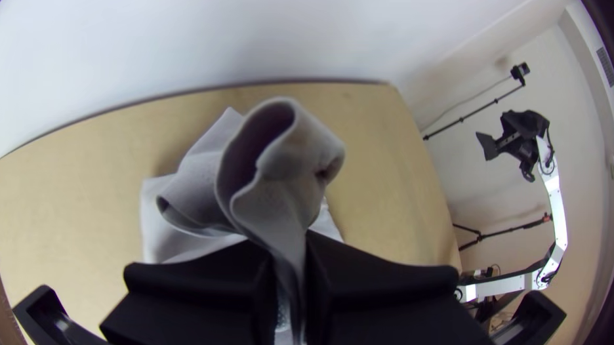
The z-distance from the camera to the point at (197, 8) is 21.5 centimetres.
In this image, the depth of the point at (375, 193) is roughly 52.0 centimetres.
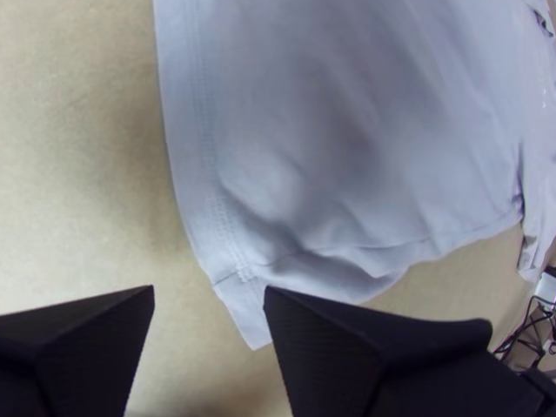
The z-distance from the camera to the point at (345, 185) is 14.2 centimetres.
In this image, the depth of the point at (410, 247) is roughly 17.6 centimetres.
